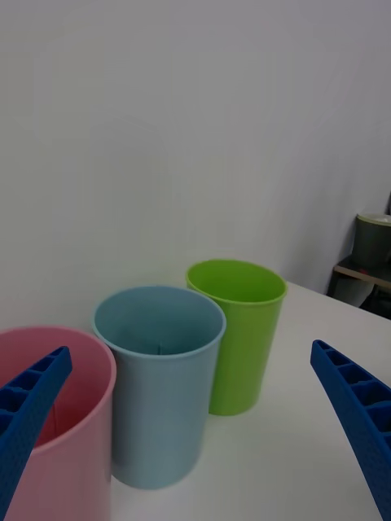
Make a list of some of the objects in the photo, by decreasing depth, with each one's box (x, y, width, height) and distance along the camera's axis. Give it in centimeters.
- dark gray bucket: [352, 214, 39, 54], 158.9 cm
- green plastic bin: [187, 259, 100, 156], 60.0 cm
- light blue plastic bin: [93, 286, 133, 203], 49.2 cm
- pink plastic bin: [0, 326, 116, 195], 25.5 cm

